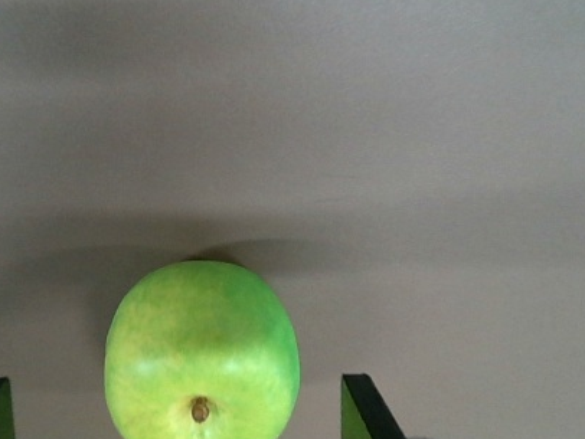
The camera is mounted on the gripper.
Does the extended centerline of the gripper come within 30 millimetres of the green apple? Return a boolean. True
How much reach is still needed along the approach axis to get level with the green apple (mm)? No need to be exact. Around 42 millimetres to go.
